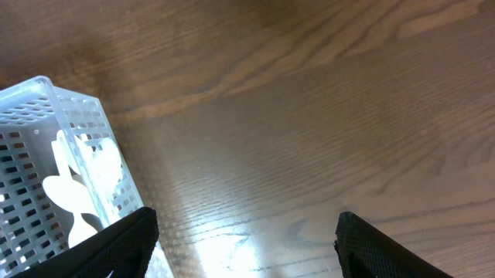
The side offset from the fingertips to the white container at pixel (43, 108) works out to 23 centimetres to the left.
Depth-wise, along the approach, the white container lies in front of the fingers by 19 centimetres.
